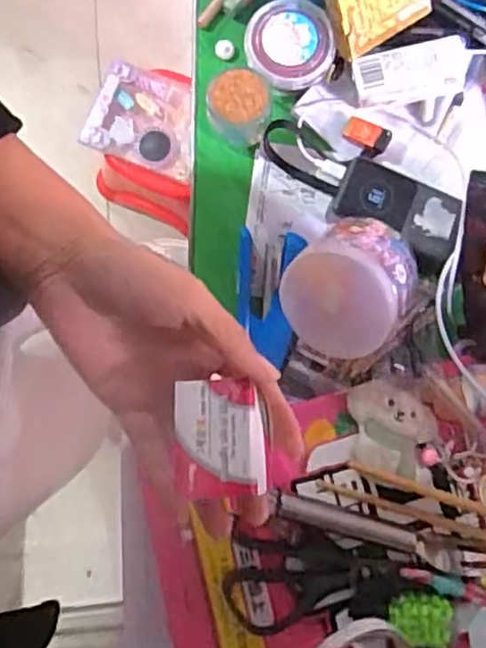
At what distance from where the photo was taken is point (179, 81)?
1.008 meters

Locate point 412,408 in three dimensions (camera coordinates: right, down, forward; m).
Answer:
(0.124, 0.057, 0.521)

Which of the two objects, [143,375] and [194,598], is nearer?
[143,375]

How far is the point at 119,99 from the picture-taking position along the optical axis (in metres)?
1.004

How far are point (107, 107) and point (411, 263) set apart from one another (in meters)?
0.657

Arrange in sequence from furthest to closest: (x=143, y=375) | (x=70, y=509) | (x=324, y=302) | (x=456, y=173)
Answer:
(x=70, y=509) > (x=456, y=173) > (x=324, y=302) > (x=143, y=375)

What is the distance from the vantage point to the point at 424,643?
19.94 inches

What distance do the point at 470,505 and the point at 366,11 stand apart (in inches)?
14.74

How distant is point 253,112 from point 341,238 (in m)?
0.119

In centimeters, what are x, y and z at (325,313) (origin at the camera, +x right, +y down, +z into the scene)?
(5.9, -1.0, 49.2)

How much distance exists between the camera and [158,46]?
122.3 cm

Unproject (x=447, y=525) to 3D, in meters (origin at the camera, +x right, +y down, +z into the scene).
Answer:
(0.148, 0.139, 0.532)

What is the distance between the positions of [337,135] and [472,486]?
29.1 cm

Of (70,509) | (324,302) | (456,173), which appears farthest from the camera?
(70,509)

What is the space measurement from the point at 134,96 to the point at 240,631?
2.476ft

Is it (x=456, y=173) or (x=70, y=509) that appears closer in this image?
(x=456, y=173)

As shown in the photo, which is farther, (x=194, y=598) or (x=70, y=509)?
(x=70, y=509)

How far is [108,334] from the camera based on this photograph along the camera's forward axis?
35.4cm

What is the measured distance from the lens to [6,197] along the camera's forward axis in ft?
1.059

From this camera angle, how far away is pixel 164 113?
3.367 ft

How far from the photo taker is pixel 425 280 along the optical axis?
0.559 m

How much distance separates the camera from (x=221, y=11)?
0.551 m

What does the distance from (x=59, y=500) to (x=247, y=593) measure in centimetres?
84.2
